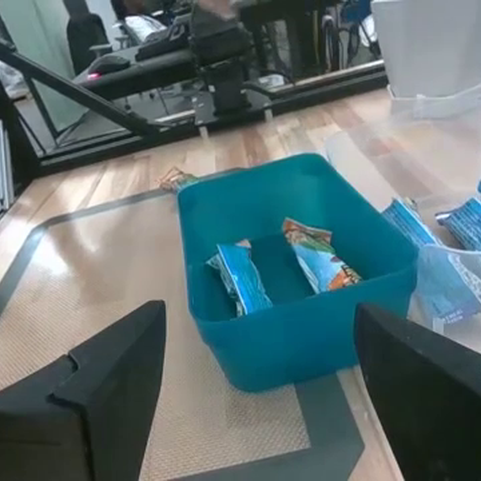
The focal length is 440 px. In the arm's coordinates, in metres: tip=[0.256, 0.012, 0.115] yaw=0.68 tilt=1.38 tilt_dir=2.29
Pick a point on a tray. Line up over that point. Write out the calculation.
Tray: pixel (289, 269)
Where the gripper would land: below the image
Gap right in the image: about 0.016 m
Gap up in the image: about 0.209 m
Image right, in the arm's axes = (cos(yaw), sin(yaw)) = (cos(0.68), sin(0.68)) = (0.778, 0.629)
Image up, in the arm's axes = (-sin(yaw), cos(yaw)) = (-0.629, 0.778)
Move = gap right * image right + gap up * image up = 0.016 * (0.778, 0.629) + 0.209 * (-0.629, 0.778) = (-0.119, 0.173) m
New position = tip + move = (0.256, 0.012) + (-0.119, 0.173) = (0.137, 0.185) m
Distance to move = sqrt((-0.119)^2 + 0.173^2) = 0.210 m
Lined up to begin with (within 0.02 m)? 0.210 >= 0.02, so no
